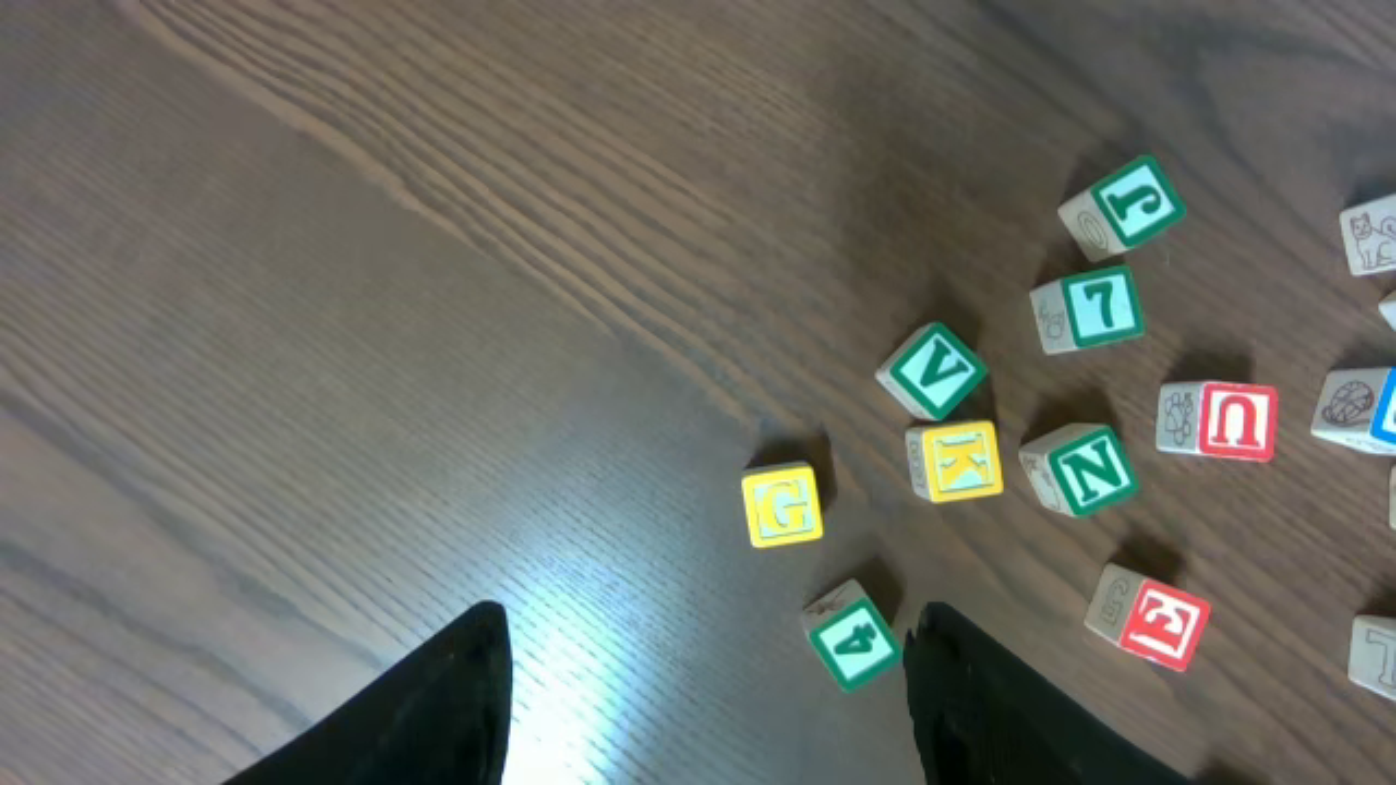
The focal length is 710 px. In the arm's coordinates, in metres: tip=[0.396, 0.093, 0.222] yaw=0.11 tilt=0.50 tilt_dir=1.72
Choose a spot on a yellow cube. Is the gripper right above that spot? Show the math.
Yellow cube: pixel (781, 515)
Spot straight below the gripper: (711, 490)
Offset right in the image ~ 0.029 m
Offset up in the image ~ -0.007 m
Image right, in the arm's axes = (cos(yaw), sin(yaw)) = (cos(0.11), sin(0.11)) = (0.994, 0.110)
Image up, in the arm's axes = (-sin(yaw), cos(yaw)) = (-0.110, 0.994)
Move = offset right * image right + offset up * image up = 0.029 * (0.994, 0.110) + (-0.007) * (-0.110, 0.994) = (0.030, -0.004) m
Target = tip + move = (0.396, 0.093) + (0.030, -0.004) = (0.426, 0.089) m
Length of the move = sqrt(0.030**2 + (-0.004)**2) = 0.030 m
Lined up (within 0.02 m)? 0.030 >= 0.02, so no
